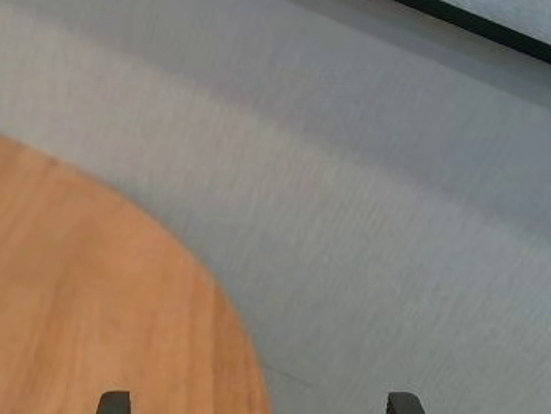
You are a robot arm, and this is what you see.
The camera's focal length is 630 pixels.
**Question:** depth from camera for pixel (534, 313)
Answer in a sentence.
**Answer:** Its depth is about 55.1 cm.

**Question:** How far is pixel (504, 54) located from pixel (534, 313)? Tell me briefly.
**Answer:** Straight line: 22.1 cm.

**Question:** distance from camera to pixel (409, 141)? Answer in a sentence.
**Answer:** It's about 52.0 cm away.

